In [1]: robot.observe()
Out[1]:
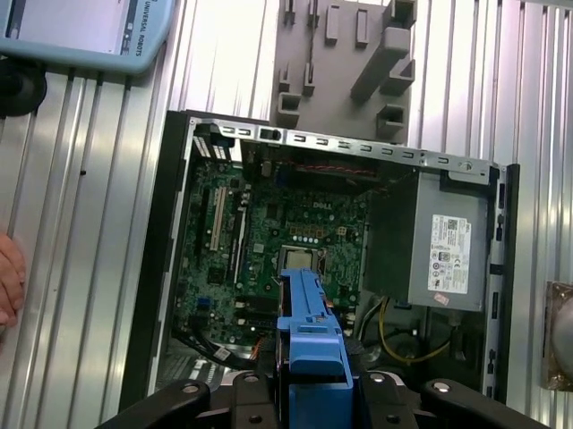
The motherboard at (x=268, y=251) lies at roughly 48.9 cm from the camera.
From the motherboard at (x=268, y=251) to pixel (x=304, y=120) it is 19.8 cm.
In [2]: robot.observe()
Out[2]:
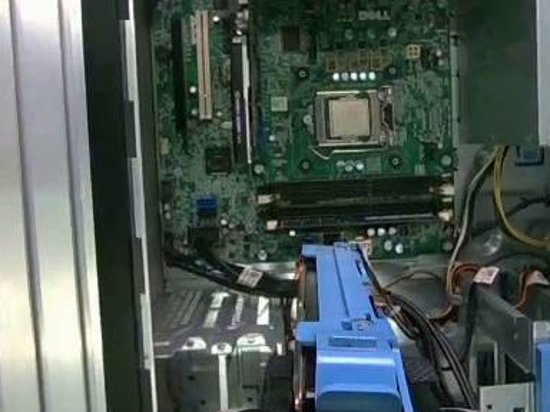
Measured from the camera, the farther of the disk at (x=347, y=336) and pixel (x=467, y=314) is pixel (x=467, y=314).
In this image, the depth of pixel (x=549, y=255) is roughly 47.3 cm.
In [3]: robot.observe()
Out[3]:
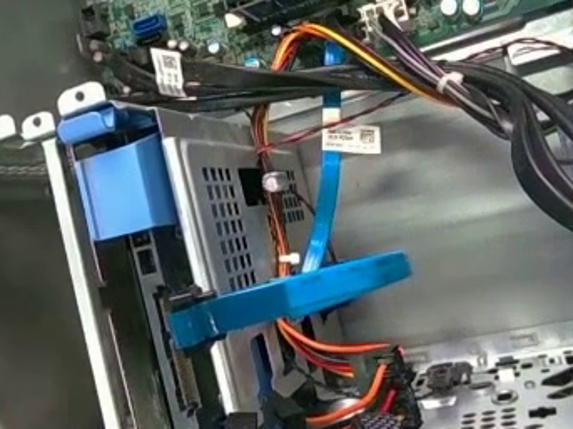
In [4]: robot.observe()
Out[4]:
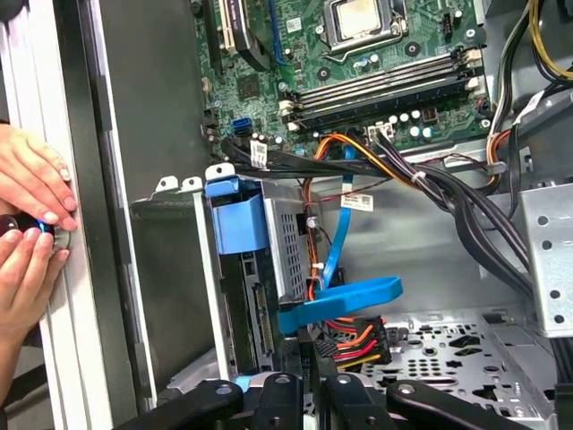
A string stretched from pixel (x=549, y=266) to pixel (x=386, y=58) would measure 22.1 cm.
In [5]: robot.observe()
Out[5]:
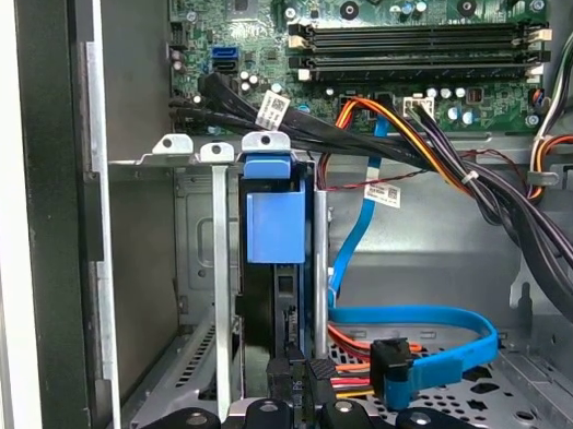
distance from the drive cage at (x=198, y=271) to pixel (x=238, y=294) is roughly 15.8 cm
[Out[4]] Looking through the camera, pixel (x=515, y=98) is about 27.5 cm away.
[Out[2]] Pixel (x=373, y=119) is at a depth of 46.1 cm.
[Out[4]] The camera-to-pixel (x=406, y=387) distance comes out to 10.2 cm.
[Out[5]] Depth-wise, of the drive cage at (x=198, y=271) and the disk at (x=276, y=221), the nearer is the disk.
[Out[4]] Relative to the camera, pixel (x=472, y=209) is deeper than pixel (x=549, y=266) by 7.6 cm.
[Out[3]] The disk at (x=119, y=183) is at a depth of 20.1 cm.
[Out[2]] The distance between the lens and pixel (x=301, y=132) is 46.9 cm.
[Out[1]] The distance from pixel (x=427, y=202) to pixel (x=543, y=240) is 31.4 cm.
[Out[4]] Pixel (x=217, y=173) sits 19.1 cm from the camera.
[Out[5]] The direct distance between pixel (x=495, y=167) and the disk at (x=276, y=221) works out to 20.6 cm.
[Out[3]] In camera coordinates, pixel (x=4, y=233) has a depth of 26.9 cm.
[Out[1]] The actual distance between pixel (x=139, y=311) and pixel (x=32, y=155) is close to 33.0 cm.
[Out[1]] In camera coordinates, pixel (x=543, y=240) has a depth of 54.4 cm.
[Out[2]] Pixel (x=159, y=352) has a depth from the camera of 34.9 cm.
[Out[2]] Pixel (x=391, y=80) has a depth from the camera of 46.3 cm.
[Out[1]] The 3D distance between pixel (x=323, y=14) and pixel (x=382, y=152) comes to 30.8 cm.
